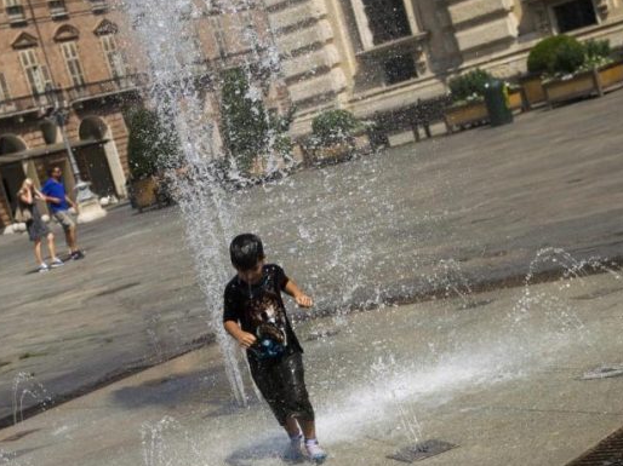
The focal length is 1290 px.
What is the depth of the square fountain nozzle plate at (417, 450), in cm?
631.2
